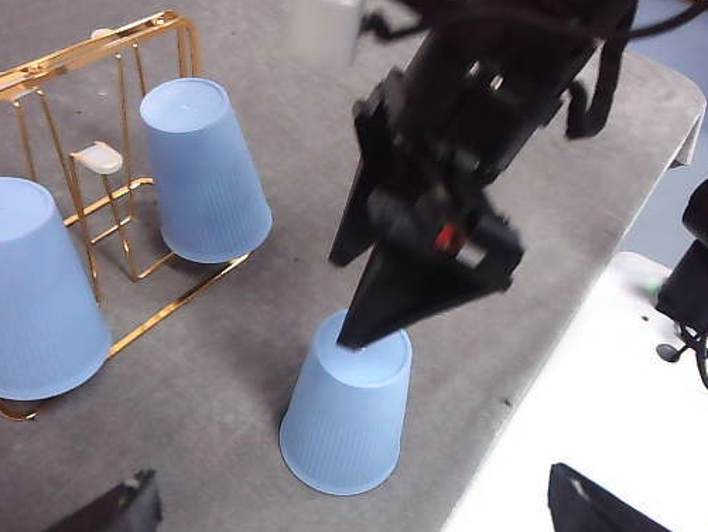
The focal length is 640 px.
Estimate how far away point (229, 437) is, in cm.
43.3
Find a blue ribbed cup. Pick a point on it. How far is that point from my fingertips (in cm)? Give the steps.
Where the fingertips would meet: at (360, 486), depth ≈ 12.3 cm
Blue ribbed cup: at (214, 210), depth ≈ 43.9 cm
Forward = object depth − fingertip depth = 43.9 − 12.3 = 31.6 cm
Right of the fingertips ≈ -9.8 cm
Down from the fingertips ≈ -11.3 cm
Distance = √(forward² + right² + down²) = √(31.6² + (-9.8)² + (-11.3)²) = 35.0 cm
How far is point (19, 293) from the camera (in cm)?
33.2
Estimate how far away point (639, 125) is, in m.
0.762
